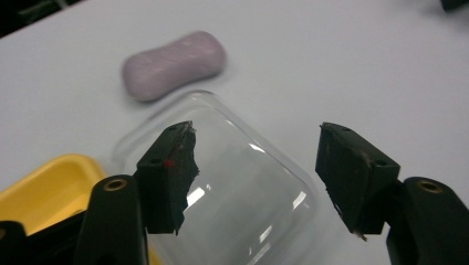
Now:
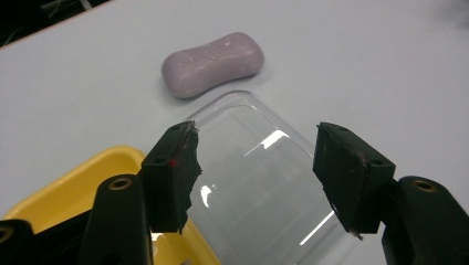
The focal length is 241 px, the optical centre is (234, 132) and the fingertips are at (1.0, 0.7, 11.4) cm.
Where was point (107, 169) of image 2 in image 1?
[57, 179]
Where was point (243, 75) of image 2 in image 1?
[205, 75]
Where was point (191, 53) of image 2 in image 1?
[150, 55]
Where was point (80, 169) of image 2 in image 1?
[27, 179]
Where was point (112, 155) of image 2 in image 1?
[62, 164]
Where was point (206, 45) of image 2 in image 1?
[165, 46]
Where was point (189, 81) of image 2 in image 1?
[148, 83]
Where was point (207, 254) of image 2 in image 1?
out of view
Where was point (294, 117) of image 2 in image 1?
[259, 119]
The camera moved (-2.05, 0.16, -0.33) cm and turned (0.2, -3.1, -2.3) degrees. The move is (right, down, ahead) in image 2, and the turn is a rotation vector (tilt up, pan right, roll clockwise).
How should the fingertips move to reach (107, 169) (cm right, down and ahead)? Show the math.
Same point in image 1: (57, 179)
Lens distortion: small
With the camera's turn undone = (57, 179) rotated by (-0.2, 3.1, 2.3) degrees = (75, 171)
Shift in x = 75 - 107 = -32 px
Pixels from centre = 75 - 234 = -159 px
Depth = (focal length × move right - pixels from centre × move ahead) / shift = (241 × (-2.05) - (-159) × (-0.33)) / (-32) = (-494.05 - 52.47) / (-32) = -546.52 / (-32) = 17.1 cm
Right of the camera = (x - centre x) × depth / focal length = (107 - 234) × 17.1 / 241 = -9.0 cm
Down from the camera = (y - centre y) × depth / focal length = (169 - 132) × 17.1 / 241 = 2.6 cm
From the fingertips = (right, down, depth) - fingertips = (-9.0, 2.6, 17.1) - (1.0, 0.7, 11.4) = (-10.0, 1.9, 5.7) cm
If I closed now, would that point be between the fingertips? no
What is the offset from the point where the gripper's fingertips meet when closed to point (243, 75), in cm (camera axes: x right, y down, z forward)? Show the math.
Same point in image 1: (205, 75)
Lens distortion: small
With the camera's turn undone = (205, 75) rotated by (-0.2, 3.1, 2.3) degrees = (220, 75)
Shift in x = 220 - 243 = -23 px
Pixels from centre = 220 - 234 = -14 px
Depth = (focal length × move right - pixels from centre × move ahead) / shift = (241 × (-2.05) - (-14) × (-0.33)) / (-23) = (-494.05 - 4.62) / (-23) = -498.67 / (-23) = 21.7 cm
Right of the camera = (x - centre x) × depth / focal length = (243 - 234) × 21.7 / 241 = 0.8 cm
Down from the camera = (y - centre y) × depth / focal length = (75 - 132) × 21.7 / 241 = -5.1 cm
From the fingertips = (right, down, depth) - fingertips = (0.8, -5.1, 21.7) - (1.0, 0.7, 11.4) = (-0.2, -5.8, 10.3) cm
If I closed now, would that point be between the fingertips? no
